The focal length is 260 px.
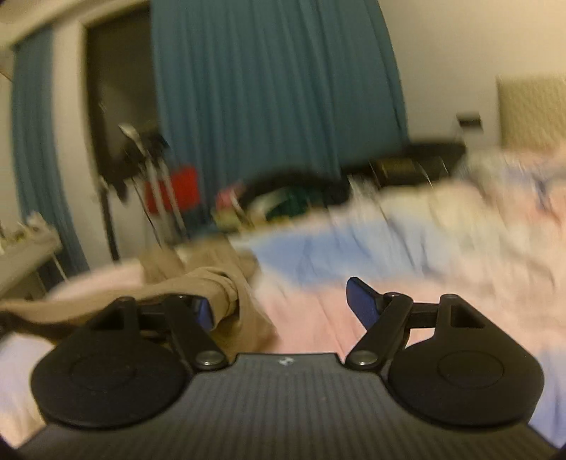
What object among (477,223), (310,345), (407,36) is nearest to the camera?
(310,345)

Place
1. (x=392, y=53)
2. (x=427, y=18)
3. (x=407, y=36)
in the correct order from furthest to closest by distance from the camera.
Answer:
(x=392, y=53)
(x=407, y=36)
(x=427, y=18)

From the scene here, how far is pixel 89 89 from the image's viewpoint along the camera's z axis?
4.625 ft

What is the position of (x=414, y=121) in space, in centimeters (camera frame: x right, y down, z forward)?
(94.9, -74.7, 169.2)

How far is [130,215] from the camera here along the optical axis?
5.238ft

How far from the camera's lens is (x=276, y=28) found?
1433 mm

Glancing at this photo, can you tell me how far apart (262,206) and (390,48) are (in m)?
1.57

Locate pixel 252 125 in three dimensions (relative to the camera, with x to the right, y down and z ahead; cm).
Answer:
(-22.6, -61.4, 158.8)

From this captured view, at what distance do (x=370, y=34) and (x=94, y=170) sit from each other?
7.451ft

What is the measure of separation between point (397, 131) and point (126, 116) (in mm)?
2042

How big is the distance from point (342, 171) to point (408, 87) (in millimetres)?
837

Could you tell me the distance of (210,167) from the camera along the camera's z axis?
5.229ft

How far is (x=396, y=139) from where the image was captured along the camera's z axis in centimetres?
181.4

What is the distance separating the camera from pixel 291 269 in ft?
1.69

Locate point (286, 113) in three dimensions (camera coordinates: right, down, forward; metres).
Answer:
(-0.005, -0.702, 1.608)

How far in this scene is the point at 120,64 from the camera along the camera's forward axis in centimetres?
144.3

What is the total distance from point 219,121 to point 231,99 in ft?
0.54

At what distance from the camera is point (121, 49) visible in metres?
1.41

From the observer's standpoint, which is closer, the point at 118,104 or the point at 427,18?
the point at 427,18

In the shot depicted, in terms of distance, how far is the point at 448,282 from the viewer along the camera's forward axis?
36.9cm

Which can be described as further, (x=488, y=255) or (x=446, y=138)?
(x=446, y=138)

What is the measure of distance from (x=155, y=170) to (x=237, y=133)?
66.6 centimetres
